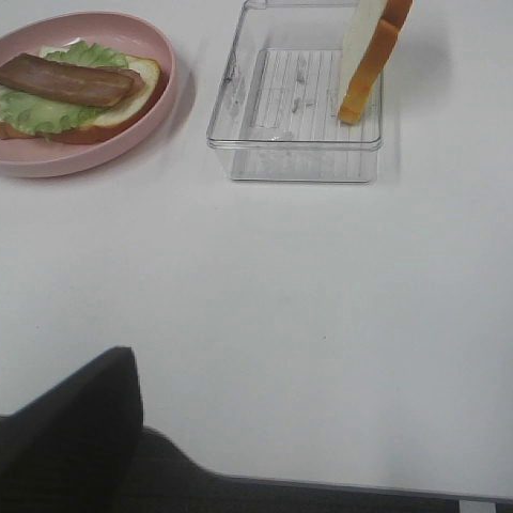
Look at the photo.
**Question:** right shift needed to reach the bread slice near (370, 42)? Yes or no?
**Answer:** yes

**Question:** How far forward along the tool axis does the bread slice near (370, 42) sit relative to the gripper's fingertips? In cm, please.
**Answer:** Approx. 31.3 cm.

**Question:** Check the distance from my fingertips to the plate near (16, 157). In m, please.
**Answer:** Estimated at 0.430 m.

